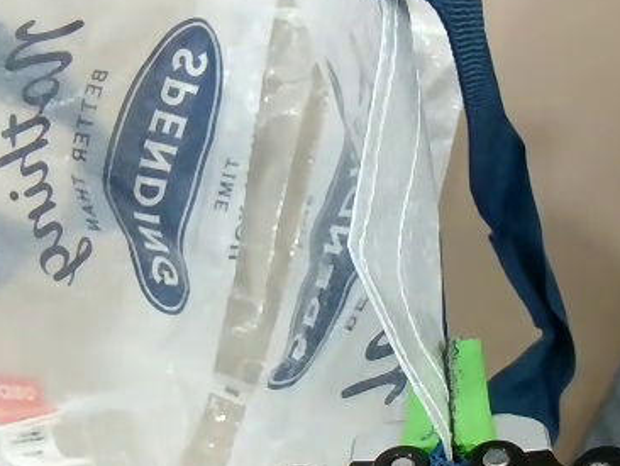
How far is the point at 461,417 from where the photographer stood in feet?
0.38

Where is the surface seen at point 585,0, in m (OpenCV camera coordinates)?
(0.169, -0.145, 0.336)

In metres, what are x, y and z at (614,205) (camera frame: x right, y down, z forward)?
(0.180, -0.017, 0.333)

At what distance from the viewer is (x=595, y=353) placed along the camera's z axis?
331 mm

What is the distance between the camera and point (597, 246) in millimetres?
334

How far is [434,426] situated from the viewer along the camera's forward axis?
112 millimetres

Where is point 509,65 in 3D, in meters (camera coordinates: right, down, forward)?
(0.117, -0.100, 0.342)

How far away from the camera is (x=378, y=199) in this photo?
116 mm

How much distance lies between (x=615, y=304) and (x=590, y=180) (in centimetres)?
7.5

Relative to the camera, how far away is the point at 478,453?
0.339 feet

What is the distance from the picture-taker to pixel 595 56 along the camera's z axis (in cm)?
33.6

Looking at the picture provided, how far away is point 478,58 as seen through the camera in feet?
0.41

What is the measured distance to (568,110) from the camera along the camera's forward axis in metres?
0.34
